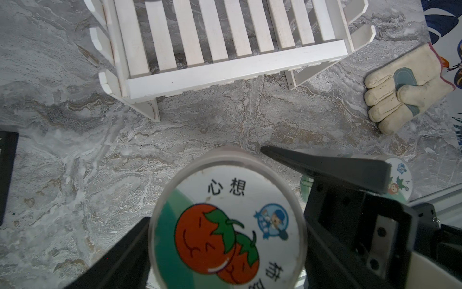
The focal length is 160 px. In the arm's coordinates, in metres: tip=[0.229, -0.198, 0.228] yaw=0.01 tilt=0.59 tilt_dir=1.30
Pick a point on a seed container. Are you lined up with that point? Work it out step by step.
Seed container: at (227, 220)
Spot straight below the gripper: (227, 227)
Error right in the picture ≈ -0.003 m
Error up in the picture ≈ 0.010 m
Picture right, in the arm's axes = (cos(yaw), sin(yaw)) = (cos(0.01), sin(0.01)) = (1.000, 0.010)
Picture up, in the arm's axes = (-sin(yaw), cos(yaw)) = (-0.010, 1.000)
Move = error right · picture right + error up · picture up = -0.003 · (1.000, 0.010) + 0.010 · (-0.010, 1.000) = (-0.003, 0.010) m
New position = tip + move = (0.229, -0.198) + (-0.003, 0.010) = (0.226, -0.188) m
Length of the move = √((-0.003)² + 0.010²) = 0.010 m
Lined up (within 0.02 m)? 0.010 < 0.02, so yes
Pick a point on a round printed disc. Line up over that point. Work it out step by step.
Round printed disc: at (400, 172)
Spot straight below the gripper: (227, 227)
Error right in the picture ≈ 0.325 m
Error up in the picture ≈ 0.008 m
Picture right, in the arm's axes = (cos(yaw), sin(yaw)) = (cos(0.01), sin(0.01)) = (1.000, 0.010)
Picture up, in the arm's axes = (-sin(yaw), cos(yaw)) = (-0.010, 1.000)
Move = error right · picture right + error up · picture up = 0.325 · (1.000, 0.010) + 0.008 · (-0.010, 1.000) = (0.325, 0.011) m
New position = tip + move = (0.229, -0.198) + (0.325, 0.011) = (0.554, -0.187) m
Length of the move = √(0.325² + 0.011²) = 0.325 m
Lined up already (within 0.02 m)? 0.325 ≥ 0.02, so no
